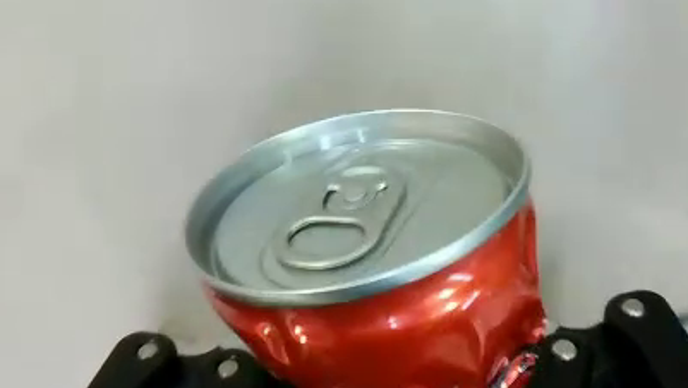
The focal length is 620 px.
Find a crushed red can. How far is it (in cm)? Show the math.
Position in the image: (362, 246)
Edge pixels: (224, 318), (537, 288)
Size in the image = √((537 - 224)² + (318 - 288)²) = 314 px
Physical size ≈ 5.9 cm
Distance from the camera = focal length · physical size / size in the image = 620 · 5.9 / 314 = 11.6 cm
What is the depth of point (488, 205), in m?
0.109
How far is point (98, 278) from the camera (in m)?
0.190
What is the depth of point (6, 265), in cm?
19.1
